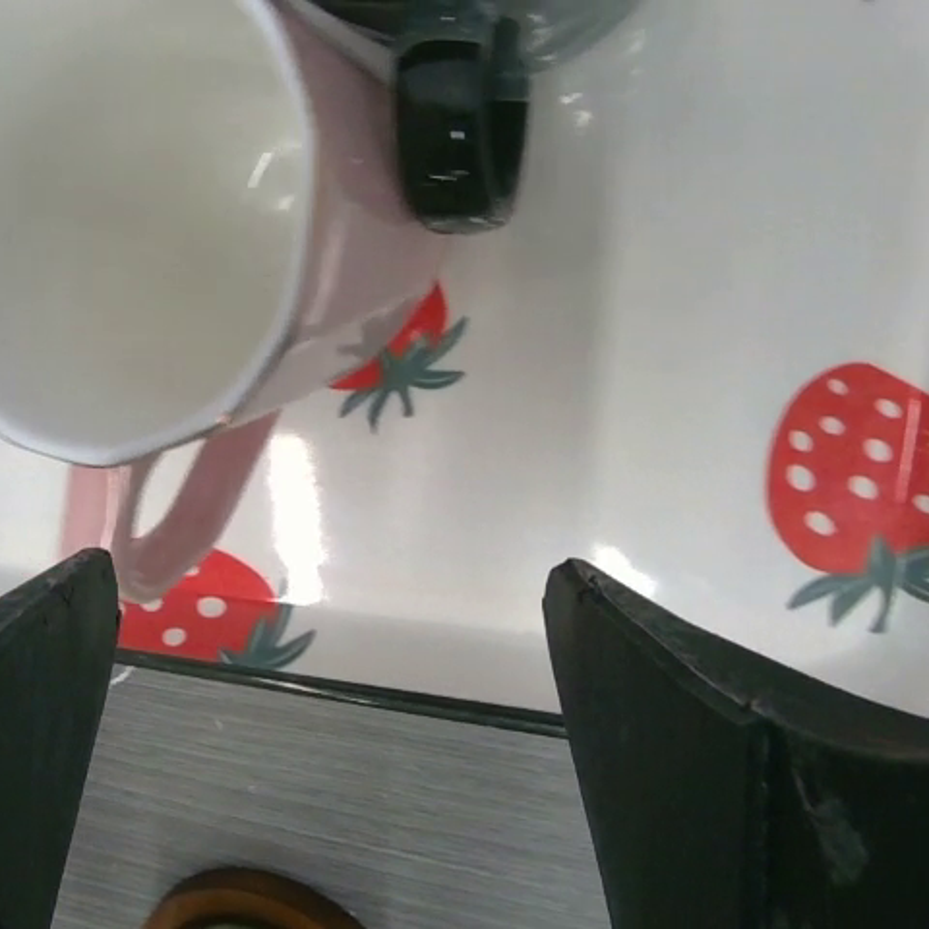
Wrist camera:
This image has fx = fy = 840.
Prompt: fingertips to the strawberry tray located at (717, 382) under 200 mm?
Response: Yes

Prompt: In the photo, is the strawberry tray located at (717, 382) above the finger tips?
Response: Yes

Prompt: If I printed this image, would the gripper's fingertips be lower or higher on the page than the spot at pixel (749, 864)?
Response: Higher

